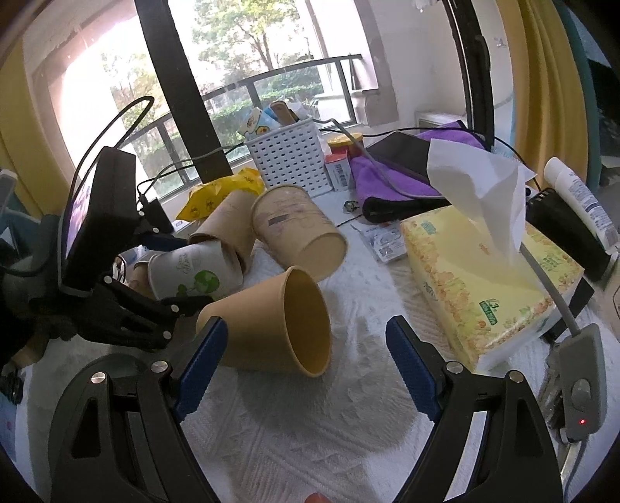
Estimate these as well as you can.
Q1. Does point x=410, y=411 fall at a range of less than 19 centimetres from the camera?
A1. yes

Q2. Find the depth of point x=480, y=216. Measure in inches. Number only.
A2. 4.6

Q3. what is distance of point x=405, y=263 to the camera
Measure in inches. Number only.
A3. 7.7

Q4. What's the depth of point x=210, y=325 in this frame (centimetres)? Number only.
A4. 10.0

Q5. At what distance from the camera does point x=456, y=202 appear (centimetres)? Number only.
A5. 13.1

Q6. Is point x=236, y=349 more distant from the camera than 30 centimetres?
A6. no

